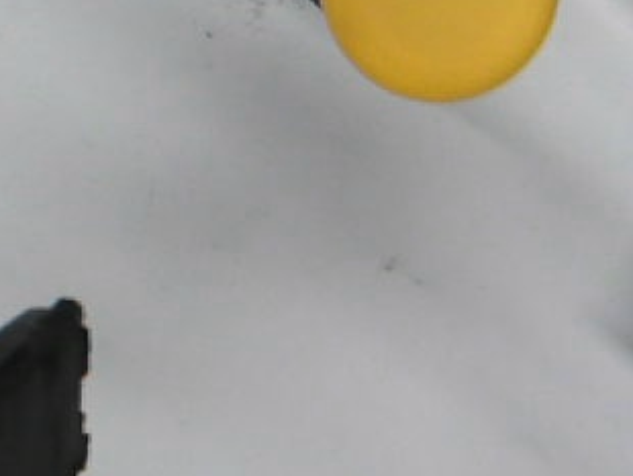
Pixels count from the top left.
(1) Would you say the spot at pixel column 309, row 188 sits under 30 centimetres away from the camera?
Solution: yep
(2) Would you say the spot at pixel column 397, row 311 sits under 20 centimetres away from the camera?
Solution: nope
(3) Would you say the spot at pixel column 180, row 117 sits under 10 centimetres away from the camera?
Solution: nope
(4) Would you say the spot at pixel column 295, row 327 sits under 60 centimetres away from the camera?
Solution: yep
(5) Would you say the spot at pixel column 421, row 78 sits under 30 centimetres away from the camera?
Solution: yep
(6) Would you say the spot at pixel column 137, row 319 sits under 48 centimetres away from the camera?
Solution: yep
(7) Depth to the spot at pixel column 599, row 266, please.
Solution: 24.6 centimetres
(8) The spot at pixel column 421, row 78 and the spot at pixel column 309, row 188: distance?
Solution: 8.6 centimetres
